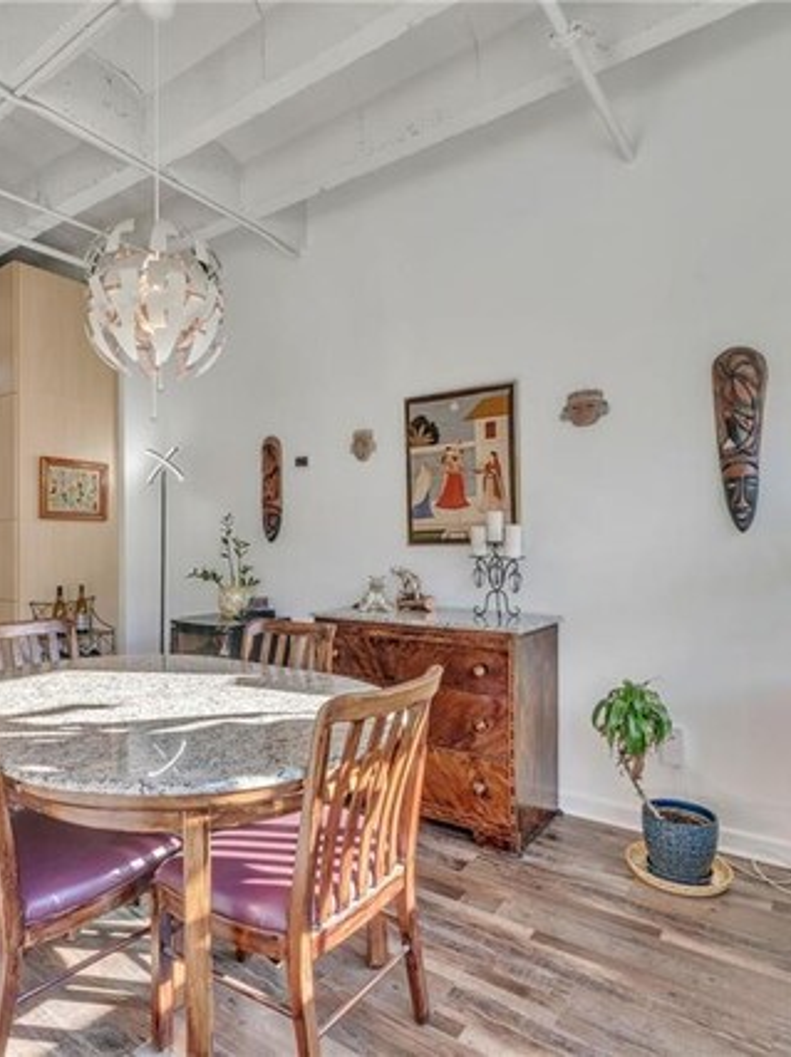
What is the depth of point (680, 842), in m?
2.318
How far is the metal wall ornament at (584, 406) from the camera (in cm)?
291.8
